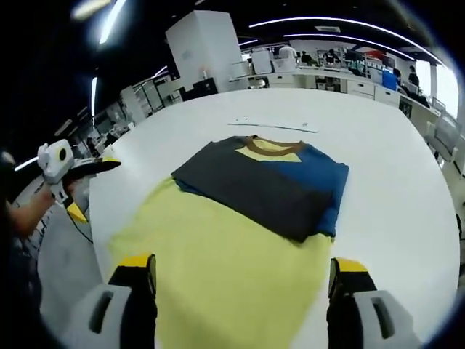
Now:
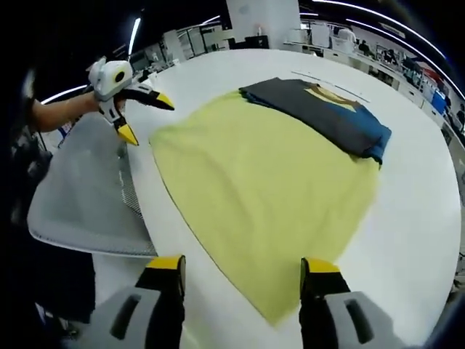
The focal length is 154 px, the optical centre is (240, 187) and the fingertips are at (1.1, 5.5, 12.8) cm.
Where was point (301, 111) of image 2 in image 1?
[230, 194]
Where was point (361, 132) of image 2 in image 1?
[306, 195]
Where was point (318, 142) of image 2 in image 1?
[254, 233]
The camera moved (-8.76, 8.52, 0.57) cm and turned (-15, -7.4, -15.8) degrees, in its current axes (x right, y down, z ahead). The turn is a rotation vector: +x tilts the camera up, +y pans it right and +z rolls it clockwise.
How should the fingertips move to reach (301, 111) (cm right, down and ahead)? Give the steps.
In image 1: (230, 194)
Lens distortion: too large to triangulate
Estimated depth ≈ 24.5 cm
Right of the camera ≈ 11.3 cm
Down from the camera ≈ -14.1 cm
From the fingertips = (right, down, depth) - fingertips = (11.3, -14.1, 24.5) - (1.1, 5.5, 12.8) = (10.2, -19.6, 11.7) cm
Would closing now pinch that exact spot? no
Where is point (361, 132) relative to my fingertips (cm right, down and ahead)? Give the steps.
In image 1: (306, 195)
Lens distortion: too large to triangulate
Estimated depth ≈ 19.6 cm
Right of the camera ≈ 21.4 cm
Down from the camera ≈ -9.6 cm
From the fingertips = (right, down, depth) - fingertips = (21.4, -9.6, 19.6) - (1.1, 5.5, 12.8) = (20.3, -15.1, 6.8) cm
Would closing now pinch that exact spot? no
